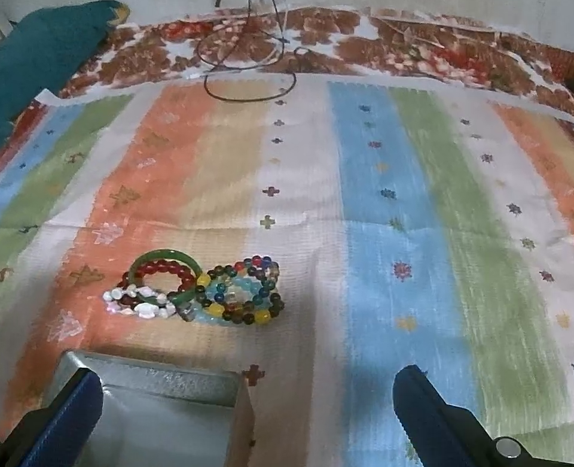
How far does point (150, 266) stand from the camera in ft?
1.19

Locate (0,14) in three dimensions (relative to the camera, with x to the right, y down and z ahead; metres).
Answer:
(-0.940, -0.803, 0.803)

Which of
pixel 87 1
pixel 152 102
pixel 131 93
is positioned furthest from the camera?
pixel 87 1

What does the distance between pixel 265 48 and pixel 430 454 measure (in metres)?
0.86

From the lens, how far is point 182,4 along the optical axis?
0.89 meters

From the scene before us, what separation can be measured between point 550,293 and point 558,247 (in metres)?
0.09

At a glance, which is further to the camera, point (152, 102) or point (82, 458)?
point (152, 102)

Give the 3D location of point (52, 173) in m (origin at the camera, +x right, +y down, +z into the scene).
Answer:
(-0.371, -0.107, 0.499)

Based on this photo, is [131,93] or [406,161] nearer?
[406,161]

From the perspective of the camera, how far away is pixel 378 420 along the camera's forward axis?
0.25m

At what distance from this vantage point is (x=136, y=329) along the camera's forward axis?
1.020 feet

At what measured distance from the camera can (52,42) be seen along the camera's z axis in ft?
2.39

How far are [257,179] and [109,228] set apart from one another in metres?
0.19

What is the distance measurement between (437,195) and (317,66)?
0.44 m

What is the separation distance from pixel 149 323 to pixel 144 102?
485 millimetres

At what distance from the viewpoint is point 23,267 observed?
1.179 feet

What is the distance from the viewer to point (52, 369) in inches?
10.49

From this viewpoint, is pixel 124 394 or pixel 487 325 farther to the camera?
pixel 487 325

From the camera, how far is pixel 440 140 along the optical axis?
1.735ft

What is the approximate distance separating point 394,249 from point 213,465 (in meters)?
0.27

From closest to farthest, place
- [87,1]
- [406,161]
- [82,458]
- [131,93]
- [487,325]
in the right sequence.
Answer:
[82,458]
[487,325]
[406,161]
[131,93]
[87,1]

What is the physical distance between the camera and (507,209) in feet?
1.39

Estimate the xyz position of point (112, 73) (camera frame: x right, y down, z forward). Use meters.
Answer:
(-0.410, -0.399, 0.762)
